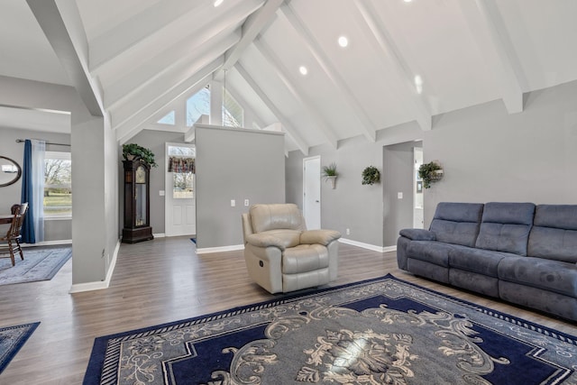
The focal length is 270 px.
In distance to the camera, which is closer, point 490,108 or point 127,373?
point 127,373

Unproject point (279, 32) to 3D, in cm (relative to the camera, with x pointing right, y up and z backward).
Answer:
(-16, 293, -497)

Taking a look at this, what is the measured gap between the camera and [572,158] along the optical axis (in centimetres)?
313

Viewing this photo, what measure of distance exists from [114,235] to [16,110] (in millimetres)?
2472

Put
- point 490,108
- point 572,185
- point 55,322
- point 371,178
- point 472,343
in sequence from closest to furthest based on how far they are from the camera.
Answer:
point 472,343 → point 55,322 → point 572,185 → point 490,108 → point 371,178

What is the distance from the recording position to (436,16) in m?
3.32

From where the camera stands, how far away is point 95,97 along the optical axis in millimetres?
2660

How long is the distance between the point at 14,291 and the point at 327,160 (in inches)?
234

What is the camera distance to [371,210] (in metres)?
5.62

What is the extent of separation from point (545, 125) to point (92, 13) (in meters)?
4.82

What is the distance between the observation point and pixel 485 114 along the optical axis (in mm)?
3912

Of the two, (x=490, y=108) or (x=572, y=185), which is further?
(x=490, y=108)

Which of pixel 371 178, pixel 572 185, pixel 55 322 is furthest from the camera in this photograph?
pixel 371 178

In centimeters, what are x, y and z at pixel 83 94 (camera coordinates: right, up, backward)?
(-194, 93, -258)

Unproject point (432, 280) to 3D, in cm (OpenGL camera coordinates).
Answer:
(191, -117, -362)

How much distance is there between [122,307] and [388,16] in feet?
15.4

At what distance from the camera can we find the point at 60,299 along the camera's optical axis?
2.96 metres

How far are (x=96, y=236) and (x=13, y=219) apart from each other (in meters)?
2.07

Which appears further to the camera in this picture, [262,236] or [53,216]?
[53,216]

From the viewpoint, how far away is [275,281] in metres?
2.93

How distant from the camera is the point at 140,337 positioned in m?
2.18

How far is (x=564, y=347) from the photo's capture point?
6.63 feet

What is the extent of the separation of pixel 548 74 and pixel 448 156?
59.6 inches
